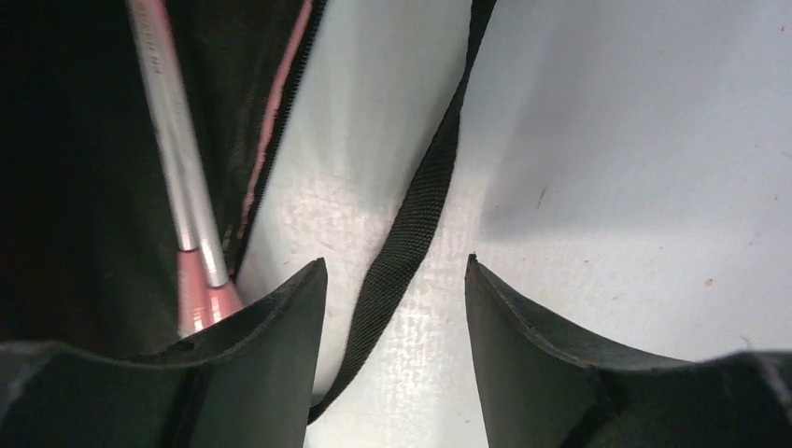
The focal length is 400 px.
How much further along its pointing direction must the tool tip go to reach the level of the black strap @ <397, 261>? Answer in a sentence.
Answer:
The gripper's remaining advance to be level with the black strap @ <397, 261> is 1.6 cm.
